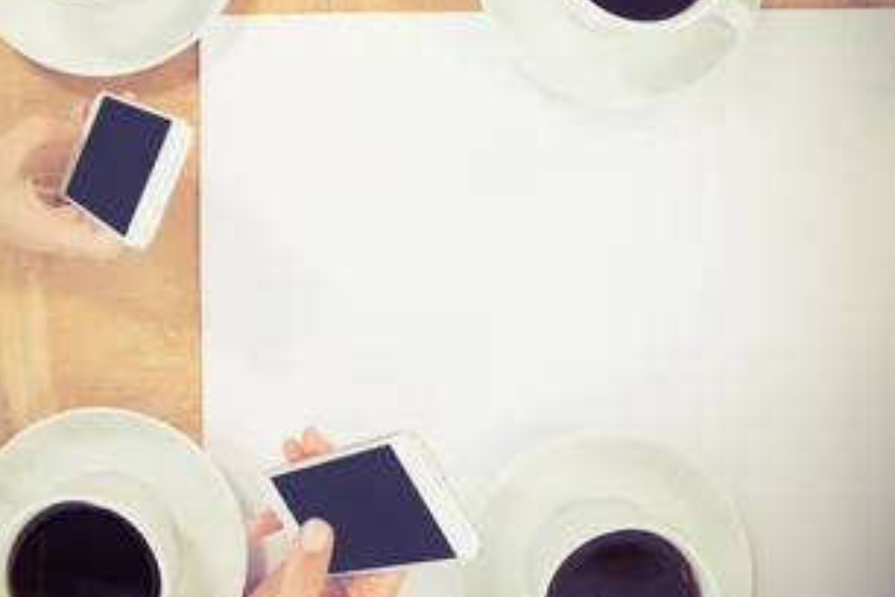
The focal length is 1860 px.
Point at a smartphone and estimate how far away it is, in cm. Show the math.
Position in the image: (378, 507)
Edge pixels: (267, 475), (475, 534)
Apparent size = sqrt((475 - 267)**2 + (534 - 475)**2) = 216 px
Physical size ~ 10.3 cm
Distance = focal length * physical size / apparent size = 1860 * 10.3 / 216 = 88.7 cm
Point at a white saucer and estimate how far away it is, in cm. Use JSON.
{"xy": [577, 484], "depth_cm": 93.8}
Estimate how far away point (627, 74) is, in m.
0.94
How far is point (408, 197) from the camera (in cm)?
96.8
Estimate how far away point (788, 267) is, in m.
0.98
